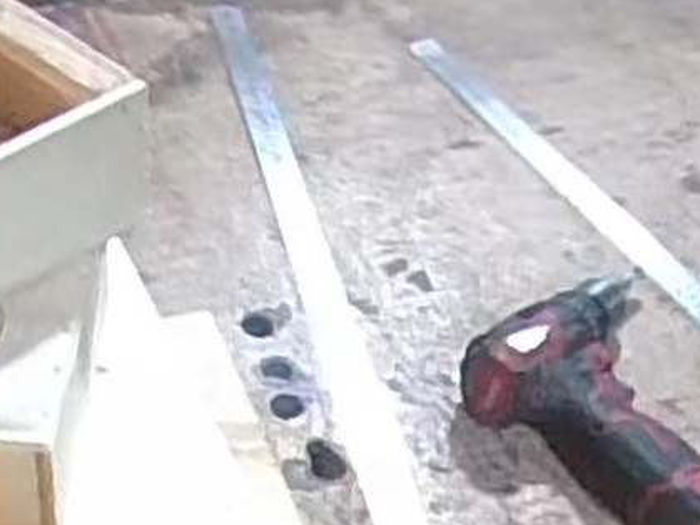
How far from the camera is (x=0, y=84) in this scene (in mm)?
800

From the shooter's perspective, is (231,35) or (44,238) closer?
(44,238)

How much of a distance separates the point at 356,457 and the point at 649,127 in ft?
1.35

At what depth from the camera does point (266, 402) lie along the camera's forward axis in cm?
83.6

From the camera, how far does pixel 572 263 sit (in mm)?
943

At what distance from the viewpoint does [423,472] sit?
2.639 ft

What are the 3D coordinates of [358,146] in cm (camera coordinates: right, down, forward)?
(0.6, -9.1, 102.4)

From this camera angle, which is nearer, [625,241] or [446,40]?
[625,241]

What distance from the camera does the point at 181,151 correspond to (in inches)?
39.59

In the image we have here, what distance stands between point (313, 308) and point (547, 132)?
279mm

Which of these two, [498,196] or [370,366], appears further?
[498,196]

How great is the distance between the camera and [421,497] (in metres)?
0.79

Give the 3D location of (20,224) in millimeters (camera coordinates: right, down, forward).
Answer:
(-175, -20, 677)

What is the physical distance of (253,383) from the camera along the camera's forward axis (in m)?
0.84

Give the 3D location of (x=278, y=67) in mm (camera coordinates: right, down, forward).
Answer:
(-62, -167, 1110)

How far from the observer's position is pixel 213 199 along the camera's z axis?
0.98 m

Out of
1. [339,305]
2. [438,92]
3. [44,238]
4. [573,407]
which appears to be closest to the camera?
[44,238]

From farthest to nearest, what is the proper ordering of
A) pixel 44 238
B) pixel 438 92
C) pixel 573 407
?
pixel 438 92
pixel 573 407
pixel 44 238

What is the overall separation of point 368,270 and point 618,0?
0.44 metres

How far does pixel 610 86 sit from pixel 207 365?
0.45 meters

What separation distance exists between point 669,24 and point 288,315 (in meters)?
0.51

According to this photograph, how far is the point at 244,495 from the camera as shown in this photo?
75.2 centimetres

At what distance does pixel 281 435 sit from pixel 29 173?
24.9cm
